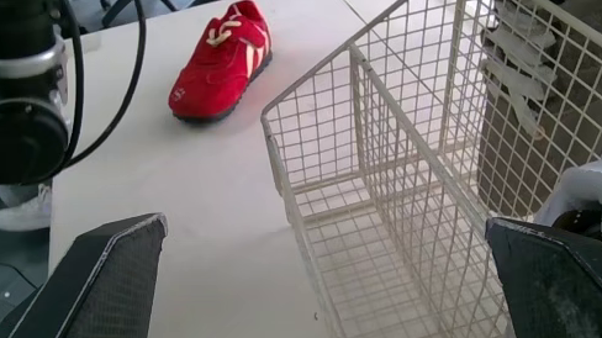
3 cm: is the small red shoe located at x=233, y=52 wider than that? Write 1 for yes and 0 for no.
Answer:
1
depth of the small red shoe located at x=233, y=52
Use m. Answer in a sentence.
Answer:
From where the picture was taken, the small red shoe located at x=233, y=52 is about 0.501 m away.
